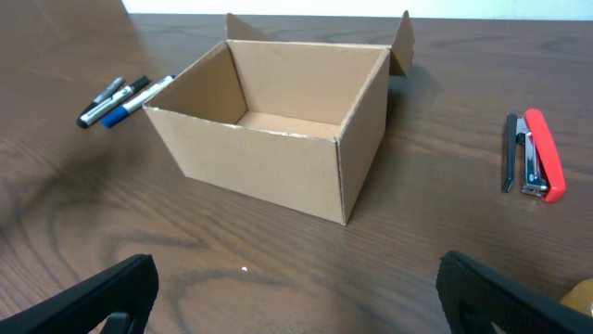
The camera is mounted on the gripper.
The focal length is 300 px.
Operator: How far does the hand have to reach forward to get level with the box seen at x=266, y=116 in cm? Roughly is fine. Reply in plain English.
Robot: Roughly 32 cm ahead of the tips.
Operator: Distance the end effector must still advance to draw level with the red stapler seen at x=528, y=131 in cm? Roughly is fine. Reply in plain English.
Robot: 20 cm forward.
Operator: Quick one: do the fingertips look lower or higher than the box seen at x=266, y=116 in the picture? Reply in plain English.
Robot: The fingertips are lower in the picture.
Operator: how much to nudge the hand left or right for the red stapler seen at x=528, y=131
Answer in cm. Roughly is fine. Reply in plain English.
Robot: 22 cm to the right, more or less.
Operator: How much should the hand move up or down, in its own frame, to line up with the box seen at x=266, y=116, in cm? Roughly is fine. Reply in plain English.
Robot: Move the gripper 3 cm down.
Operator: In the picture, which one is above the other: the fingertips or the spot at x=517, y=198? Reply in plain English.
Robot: The spot at x=517, y=198 appears above the fingertips in the picture.
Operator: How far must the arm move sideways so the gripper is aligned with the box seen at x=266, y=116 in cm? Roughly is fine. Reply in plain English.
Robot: 4 cm to the left, more or less.
